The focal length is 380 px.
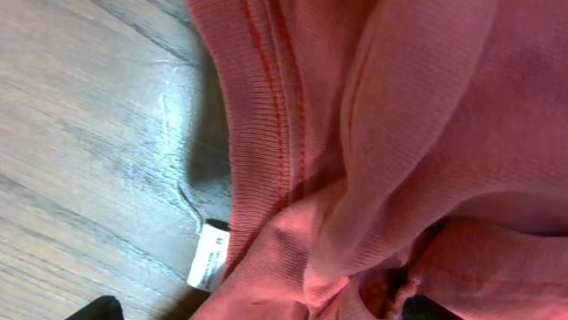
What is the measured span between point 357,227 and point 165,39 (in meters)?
0.072

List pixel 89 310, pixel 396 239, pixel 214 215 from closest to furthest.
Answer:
pixel 89 310
pixel 396 239
pixel 214 215

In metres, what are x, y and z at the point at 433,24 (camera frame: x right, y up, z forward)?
(0.031, 0.028, 0.082)

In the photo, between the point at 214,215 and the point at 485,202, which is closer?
the point at 485,202

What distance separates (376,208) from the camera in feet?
0.319

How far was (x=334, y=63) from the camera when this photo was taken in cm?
9.8

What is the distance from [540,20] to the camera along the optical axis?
90 mm

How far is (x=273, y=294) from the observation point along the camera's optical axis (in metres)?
0.121

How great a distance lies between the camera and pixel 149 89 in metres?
0.110

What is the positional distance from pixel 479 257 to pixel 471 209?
0.54 inches

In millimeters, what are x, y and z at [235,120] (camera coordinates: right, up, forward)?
(-14, 11, 107)

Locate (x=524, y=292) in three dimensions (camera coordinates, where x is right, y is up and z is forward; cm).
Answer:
(6.7, -3.7, 10.8)

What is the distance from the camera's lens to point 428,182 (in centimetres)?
9.7

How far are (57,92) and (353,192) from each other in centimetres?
9.1

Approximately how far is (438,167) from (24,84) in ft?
0.394

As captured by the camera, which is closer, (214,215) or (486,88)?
(486,88)

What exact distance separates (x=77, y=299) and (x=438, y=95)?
156mm

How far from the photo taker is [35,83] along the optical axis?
0.110 meters

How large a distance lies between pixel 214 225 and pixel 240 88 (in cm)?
5.2

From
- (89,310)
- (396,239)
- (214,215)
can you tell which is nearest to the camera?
(89,310)

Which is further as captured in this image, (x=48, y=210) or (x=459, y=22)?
(x=48, y=210)

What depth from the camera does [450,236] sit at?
0.359 feet

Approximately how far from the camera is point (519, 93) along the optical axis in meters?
0.095
